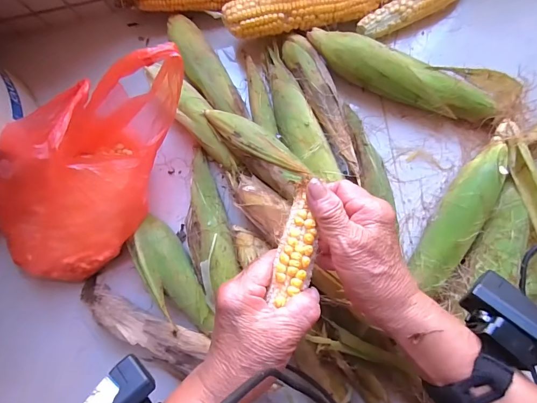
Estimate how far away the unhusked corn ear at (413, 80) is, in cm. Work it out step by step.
Edges: (306, 37), (520, 94)
Physical span ≈ 27.7 cm
Span in pixels = √((520 - 306)² + (94 - 37)²) = 221 px
Focal length ≈ 340 px
Depth = focal length × physical span / span in pixels = 340 × 27.7 / 221 = 42.6 cm
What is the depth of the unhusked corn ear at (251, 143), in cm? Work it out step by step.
Edges: (210, 123), (309, 169)
Physical span ≈ 12.7 cm
Span in pixels = √((309 - 210)² + (169 - 123)²) = 109 px
Depth = focal length × physical span / span in pixels = 340 × 12.7 / 109 = 39.6 cm
